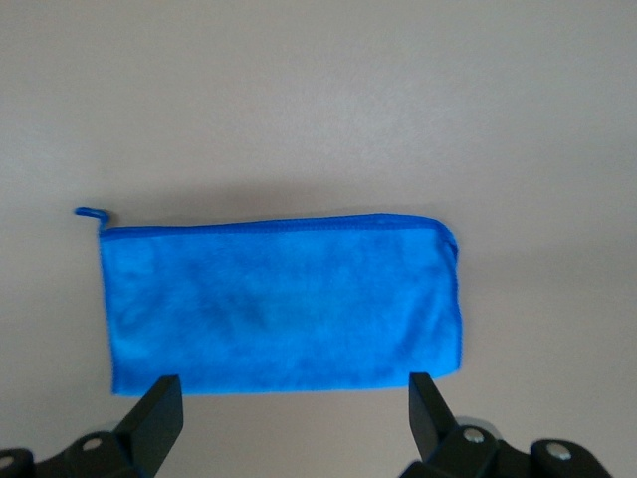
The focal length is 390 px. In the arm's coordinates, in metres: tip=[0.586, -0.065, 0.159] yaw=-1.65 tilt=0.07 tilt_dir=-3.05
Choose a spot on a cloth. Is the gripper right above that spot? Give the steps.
Cloth: pixel (328, 303)
Where the gripper would land: (303, 282)
Offset right in the picture ~ 0.020 m
Offset up in the picture ~ -0.019 m
Picture right, in the arm's axes = (cos(yaw), sin(yaw)) = (cos(-1.65), sin(-1.65)) = (-0.079, -0.997)
Picture up, in the arm's axes = (-sin(yaw), cos(yaw)) = (0.997, -0.079)
Move = offset right * picture right + offset up * picture up = 0.020 * (-0.079, -0.997) + (-0.019) * (0.997, -0.079) = (-0.021, -0.018) m
Goal = tip + move = (0.586, -0.065) + (-0.021, -0.018) = (0.565, -0.083) m
Length of the move = sqrt((-0.021)**2 + (-0.018)**2) = 0.028 m
Lined up (within 0.02 m)? 0.028 >= 0.02, so no
